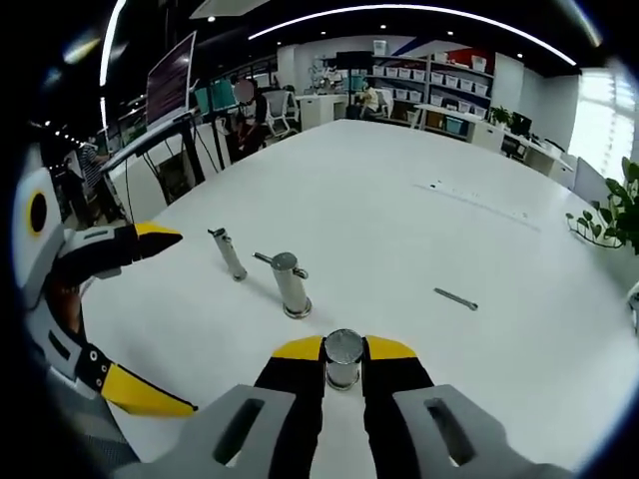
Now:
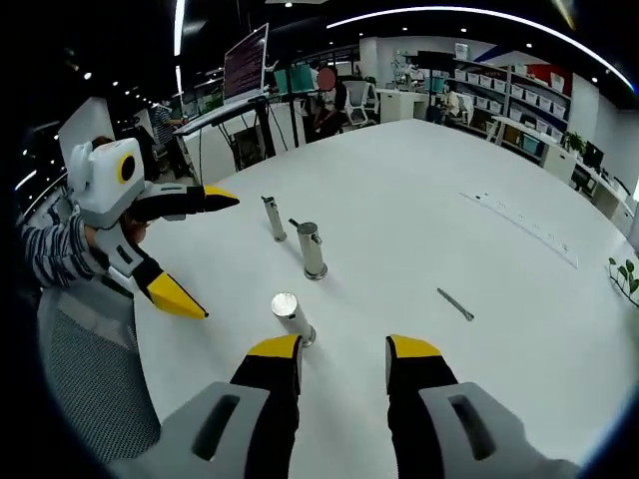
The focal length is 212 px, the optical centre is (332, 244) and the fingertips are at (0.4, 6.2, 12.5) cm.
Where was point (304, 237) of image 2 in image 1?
[281, 272]
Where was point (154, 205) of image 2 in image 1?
[80, 261]
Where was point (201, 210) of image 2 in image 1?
[137, 257]
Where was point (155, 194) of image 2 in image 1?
[78, 245]
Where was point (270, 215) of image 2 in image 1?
[223, 250]
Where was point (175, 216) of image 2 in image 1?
[108, 271]
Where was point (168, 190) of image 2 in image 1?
[93, 237]
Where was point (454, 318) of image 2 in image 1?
[459, 313]
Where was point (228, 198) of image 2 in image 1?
[167, 234]
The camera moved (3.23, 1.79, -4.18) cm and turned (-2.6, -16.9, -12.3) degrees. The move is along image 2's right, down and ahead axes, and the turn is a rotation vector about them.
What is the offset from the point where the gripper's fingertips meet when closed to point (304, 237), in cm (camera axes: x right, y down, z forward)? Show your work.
Same point in image 1: (281, 272)
Lens distortion: small
Without the rotation = (281, 272) rotated by (2.6, 16.9, 12.3) degrees = (341, 257)
Shift in x = 341 - 304 = 37 px
Pixels from centre = 341 - 332 = 9 px
Depth = (focal length × move right - pixels from centre × move ahead) / shift = (212 × 3.23 - 9 × (-4.18)) / 37 = (684.76 - (-37.62)) / 37 = 722.38 / 37 = 19.5 cm
Right of the camera = (x - centre x) × depth / focal length = (304 - 332) × 19.5 / 212 = -2.6 cm
Down from the camera = (y - centre y) × depth / focal length = (237 - 244) × 19.5 / 212 = -0.6 cm
From the fingertips = (right, down, depth) - fingertips = (-2.6, -0.6, 19.5) - (0.4, 6.2, 12.5) = (-3.0, -6.8, 7.0) cm
If I closed now, would that point be between the fingertips? no
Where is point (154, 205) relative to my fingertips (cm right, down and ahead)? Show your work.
Same point in image 1: (80, 261)
Lens distortion: too large to triangulate
Depth ≈ 16.9 cm
Right of the camera ≈ -19.6 cm
Down from the camera ≈ -4.3 cm
From the fingertips = (right, down, depth) - fingertips = (-19.6, -4.3, 16.9) - (0.4, 6.2, 12.5) = (-20.0, -10.5, 4.4) cm
If I closed now, would that point be between the fingertips? no
